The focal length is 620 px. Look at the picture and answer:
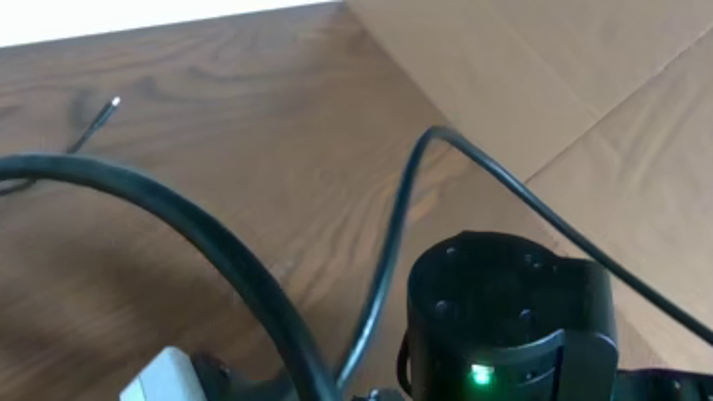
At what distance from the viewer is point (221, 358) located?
19.39 inches

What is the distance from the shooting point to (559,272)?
0.203 meters

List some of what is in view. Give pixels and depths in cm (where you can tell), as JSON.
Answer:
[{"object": "thick black wire", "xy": [210, 251]}, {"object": "cardboard wall", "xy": [683, 54], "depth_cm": 77.4}]

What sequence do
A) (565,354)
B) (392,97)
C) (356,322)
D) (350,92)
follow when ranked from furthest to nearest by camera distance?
(392,97)
(350,92)
(356,322)
(565,354)

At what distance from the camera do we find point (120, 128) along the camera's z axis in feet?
1.879

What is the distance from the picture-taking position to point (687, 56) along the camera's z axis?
2.533ft

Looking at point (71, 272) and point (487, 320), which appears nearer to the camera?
point (487, 320)

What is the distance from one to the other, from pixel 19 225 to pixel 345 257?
12.27 inches

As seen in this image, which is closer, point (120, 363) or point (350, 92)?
point (120, 363)

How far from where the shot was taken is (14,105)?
0.517 meters

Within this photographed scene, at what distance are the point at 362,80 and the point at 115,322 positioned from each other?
54.1 cm

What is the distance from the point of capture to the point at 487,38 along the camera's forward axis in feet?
2.958

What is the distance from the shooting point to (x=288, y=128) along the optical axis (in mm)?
725

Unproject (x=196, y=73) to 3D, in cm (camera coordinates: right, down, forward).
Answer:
(-17.8, -14.1, 68.4)

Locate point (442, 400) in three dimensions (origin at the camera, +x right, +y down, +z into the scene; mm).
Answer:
(27, 63, 196)

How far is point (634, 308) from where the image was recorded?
924mm

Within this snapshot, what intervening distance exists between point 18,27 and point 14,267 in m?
0.232

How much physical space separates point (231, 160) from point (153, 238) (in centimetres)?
14.1
